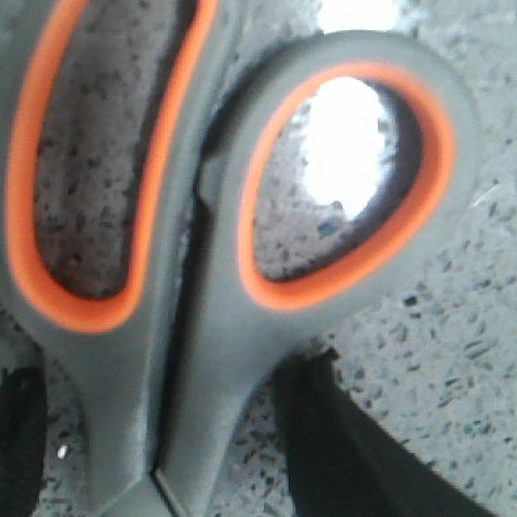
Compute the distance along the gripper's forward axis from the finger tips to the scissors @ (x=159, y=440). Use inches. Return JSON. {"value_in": 0.2}
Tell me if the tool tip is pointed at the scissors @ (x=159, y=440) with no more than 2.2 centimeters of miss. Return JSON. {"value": true}
